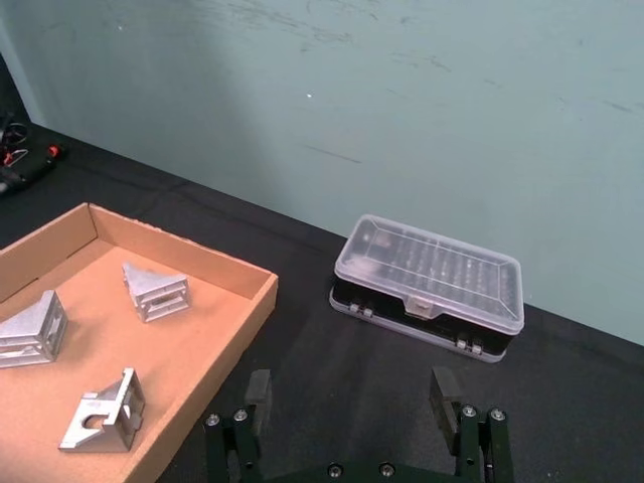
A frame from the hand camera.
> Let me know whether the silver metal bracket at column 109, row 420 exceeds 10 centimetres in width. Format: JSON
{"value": false}
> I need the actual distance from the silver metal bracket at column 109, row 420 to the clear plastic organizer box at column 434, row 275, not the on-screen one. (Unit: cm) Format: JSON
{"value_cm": 25.5}
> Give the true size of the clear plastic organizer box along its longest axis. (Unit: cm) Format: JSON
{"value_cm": 15.3}
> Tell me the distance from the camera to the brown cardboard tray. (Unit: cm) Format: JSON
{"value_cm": 29.6}
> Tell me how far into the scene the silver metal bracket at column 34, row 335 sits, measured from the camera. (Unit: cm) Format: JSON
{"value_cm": 26.2}
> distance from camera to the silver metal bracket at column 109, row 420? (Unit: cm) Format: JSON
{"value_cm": 22.4}
